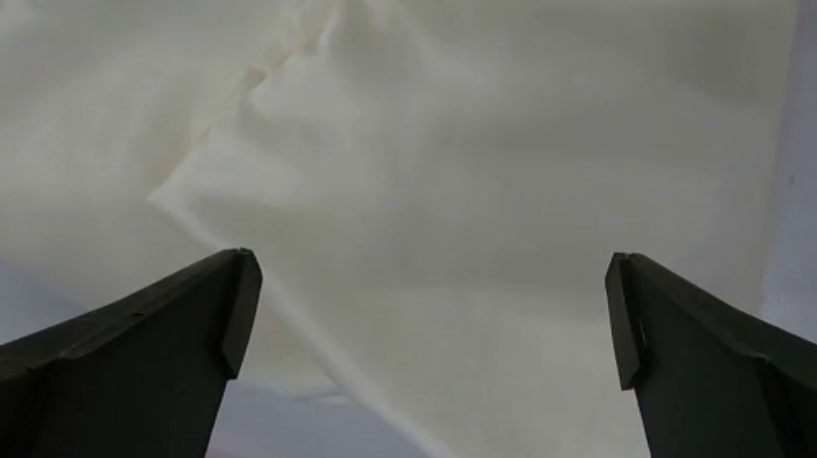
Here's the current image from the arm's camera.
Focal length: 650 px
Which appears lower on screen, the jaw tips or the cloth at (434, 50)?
the jaw tips
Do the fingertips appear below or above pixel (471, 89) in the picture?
below
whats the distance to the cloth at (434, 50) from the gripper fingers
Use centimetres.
~9.5cm
